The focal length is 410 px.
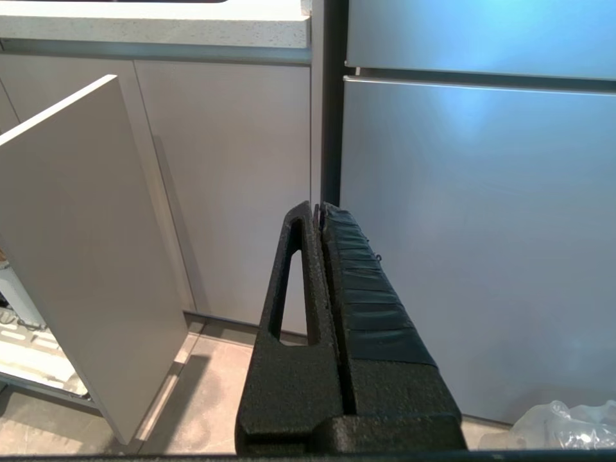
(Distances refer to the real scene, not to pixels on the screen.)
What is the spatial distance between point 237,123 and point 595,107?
0.51 m

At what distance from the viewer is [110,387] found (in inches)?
28.73

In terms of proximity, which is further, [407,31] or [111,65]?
[111,65]

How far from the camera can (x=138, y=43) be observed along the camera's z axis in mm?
671

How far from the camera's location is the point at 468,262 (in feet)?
2.26

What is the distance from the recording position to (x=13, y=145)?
19.38 inches

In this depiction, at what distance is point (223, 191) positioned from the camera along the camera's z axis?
32.04 inches

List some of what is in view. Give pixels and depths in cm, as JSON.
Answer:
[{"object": "steel fridge door", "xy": [513, 244], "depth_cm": 65.0}]

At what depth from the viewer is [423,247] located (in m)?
0.69

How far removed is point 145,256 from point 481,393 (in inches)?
29.51

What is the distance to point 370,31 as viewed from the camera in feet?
1.73

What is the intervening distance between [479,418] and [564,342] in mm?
306

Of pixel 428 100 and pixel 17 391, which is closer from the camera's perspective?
pixel 428 100

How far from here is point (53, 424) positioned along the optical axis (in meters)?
0.93

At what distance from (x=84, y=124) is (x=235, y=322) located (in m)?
0.70

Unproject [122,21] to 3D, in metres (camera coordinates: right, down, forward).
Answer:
(-0.298, -0.336, 0.639)

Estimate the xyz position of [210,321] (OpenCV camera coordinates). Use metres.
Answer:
(-0.281, 0.258, 1.158)

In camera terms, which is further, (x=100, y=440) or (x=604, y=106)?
(x=100, y=440)
